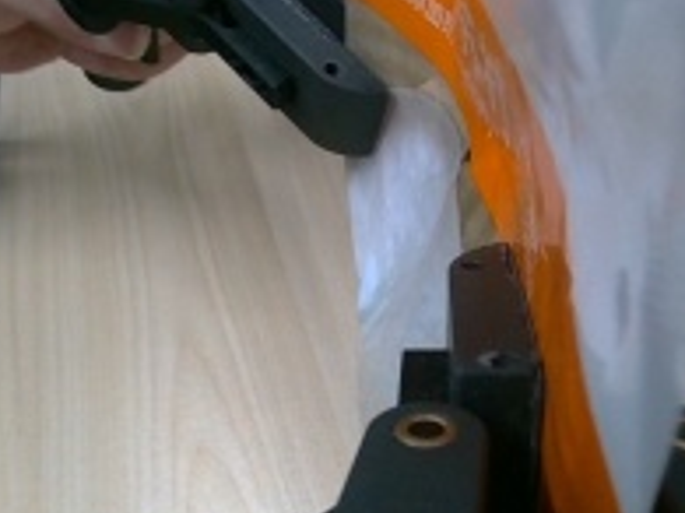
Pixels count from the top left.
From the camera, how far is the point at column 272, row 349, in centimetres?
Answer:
23.3 centimetres.
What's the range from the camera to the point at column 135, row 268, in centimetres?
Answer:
27.8 centimetres.
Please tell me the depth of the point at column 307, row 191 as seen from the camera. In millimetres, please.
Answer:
275 millimetres.
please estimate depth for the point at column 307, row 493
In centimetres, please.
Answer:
19.8 centimetres.
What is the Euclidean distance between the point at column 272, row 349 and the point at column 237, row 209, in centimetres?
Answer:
6.8 centimetres.
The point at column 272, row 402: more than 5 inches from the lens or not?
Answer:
Yes.
